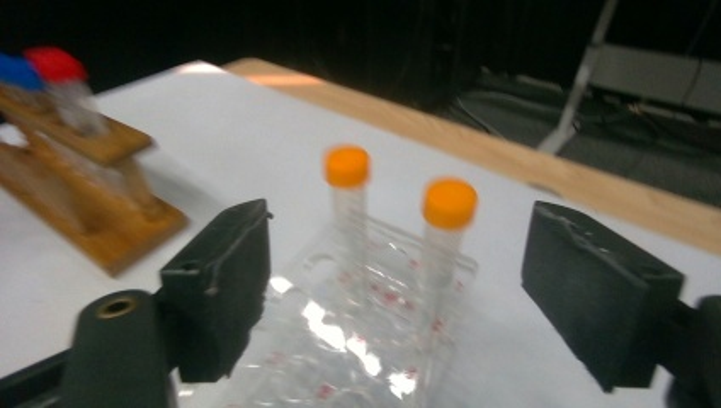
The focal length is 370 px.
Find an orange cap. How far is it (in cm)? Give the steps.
Position in the image: (451, 198)
Opposite edges: (424, 204), (475, 204)
Size in the image = 475 - 424 = 51 px
Actual size ~ 1.9 cm
Distance = focal length * actual size / size in the image = 370 * 1.9 / 51 = 13.8 cm
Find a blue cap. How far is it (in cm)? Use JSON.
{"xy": [19, 73], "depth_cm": 26.7}
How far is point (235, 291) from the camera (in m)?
0.076
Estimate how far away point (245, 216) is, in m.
0.086
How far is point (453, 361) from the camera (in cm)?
21.6
